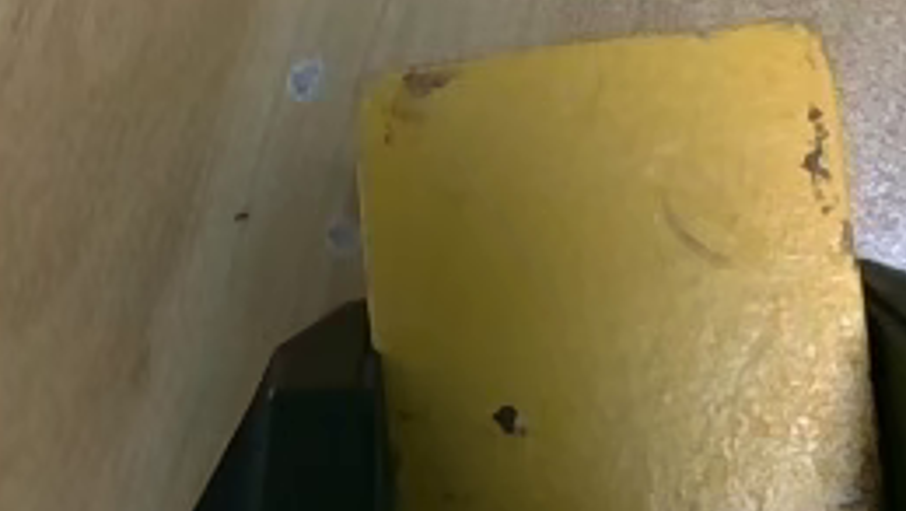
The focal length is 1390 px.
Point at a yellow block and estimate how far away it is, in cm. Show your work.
Location: (627, 306)
Edge pixels: (373, 324), (857, 270)
Apparent size = √((857 − 373)² + (324 − 270)²) = 487 px
Actual size ≈ 3.8 cm
Depth = focal length × actual size ÷ apparent size = 1390 × 3.8 ÷ 487 = 10.8 cm
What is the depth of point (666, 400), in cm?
10.8
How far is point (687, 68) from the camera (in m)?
0.111
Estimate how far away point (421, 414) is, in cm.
11.0
